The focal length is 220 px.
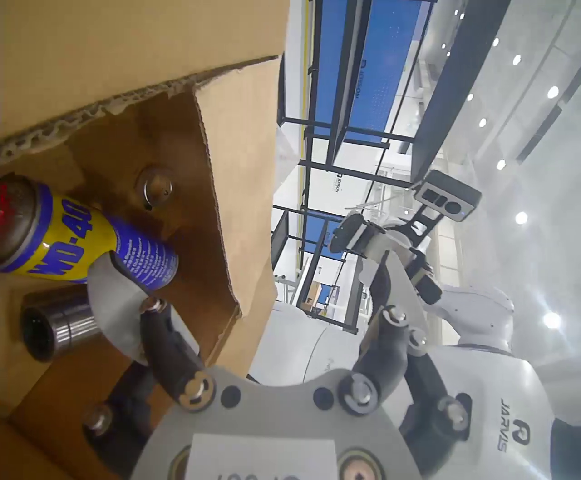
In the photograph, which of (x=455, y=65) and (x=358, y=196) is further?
(x=358, y=196)

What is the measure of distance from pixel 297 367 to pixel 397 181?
0.75m

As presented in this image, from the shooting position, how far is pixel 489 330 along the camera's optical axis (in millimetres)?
410

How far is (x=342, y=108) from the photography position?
78.2cm

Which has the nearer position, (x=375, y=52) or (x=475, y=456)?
(x=475, y=456)

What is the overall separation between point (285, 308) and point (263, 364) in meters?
0.15

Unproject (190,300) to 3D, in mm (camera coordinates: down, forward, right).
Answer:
(62, 238, -96)

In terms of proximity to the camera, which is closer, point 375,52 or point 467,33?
point 467,33

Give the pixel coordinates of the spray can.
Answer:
(67, 240)

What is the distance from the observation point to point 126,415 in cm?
6.7

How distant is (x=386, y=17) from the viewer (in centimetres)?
184.1

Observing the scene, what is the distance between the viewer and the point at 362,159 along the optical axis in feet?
9.82

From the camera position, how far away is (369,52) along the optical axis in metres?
2.08

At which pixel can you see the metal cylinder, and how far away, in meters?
[50,322], 0.156 meters

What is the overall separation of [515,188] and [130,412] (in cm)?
560.6

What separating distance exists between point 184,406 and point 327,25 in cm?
308.7

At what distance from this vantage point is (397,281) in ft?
0.34

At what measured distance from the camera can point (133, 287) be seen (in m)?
0.08

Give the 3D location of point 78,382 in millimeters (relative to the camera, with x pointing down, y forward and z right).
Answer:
(127, 183, -182)
